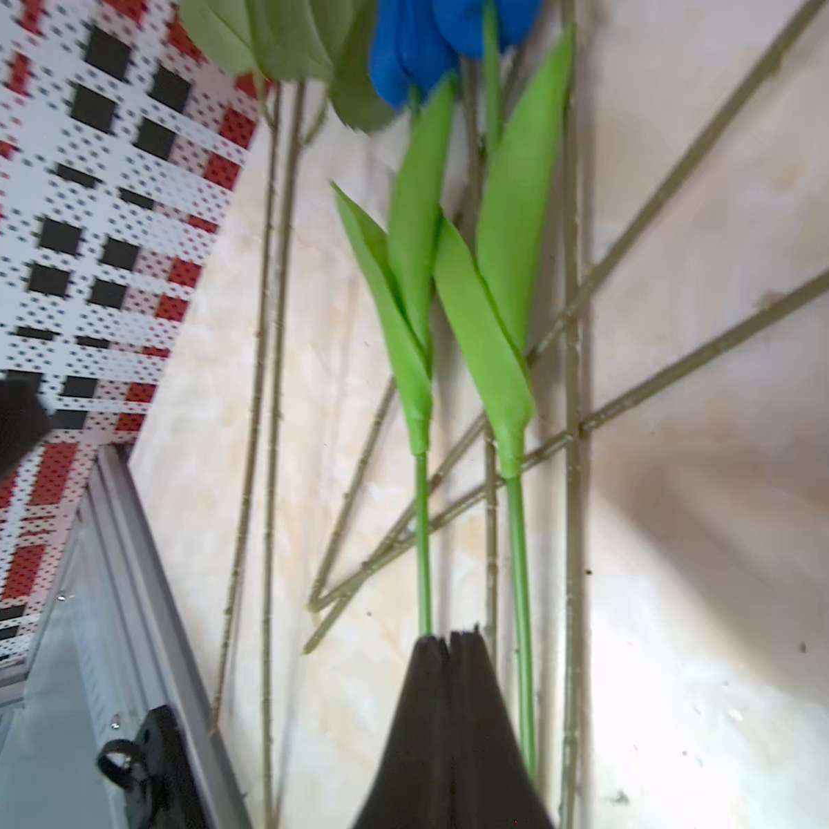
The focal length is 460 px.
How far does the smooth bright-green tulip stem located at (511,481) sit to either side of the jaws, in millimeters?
Right 20 millimeters
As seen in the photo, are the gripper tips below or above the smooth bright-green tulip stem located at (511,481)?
Below
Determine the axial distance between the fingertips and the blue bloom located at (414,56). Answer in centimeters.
13 centimeters
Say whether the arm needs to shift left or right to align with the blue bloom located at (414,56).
Left
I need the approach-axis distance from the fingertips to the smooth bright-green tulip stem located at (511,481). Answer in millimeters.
56 millimeters
